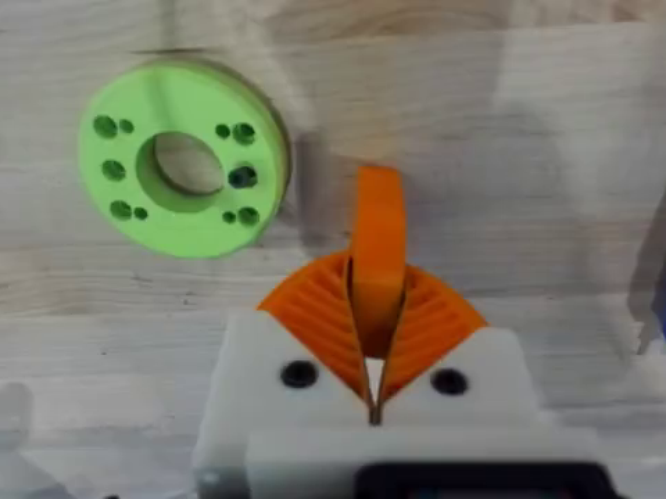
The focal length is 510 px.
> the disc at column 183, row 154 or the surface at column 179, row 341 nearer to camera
disc at column 183, row 154
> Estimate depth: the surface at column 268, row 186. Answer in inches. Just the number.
8.8
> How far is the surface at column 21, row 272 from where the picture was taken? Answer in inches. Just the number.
11.0
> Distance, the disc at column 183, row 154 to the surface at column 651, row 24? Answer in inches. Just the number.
8.2
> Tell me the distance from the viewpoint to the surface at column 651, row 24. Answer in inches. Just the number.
7.9
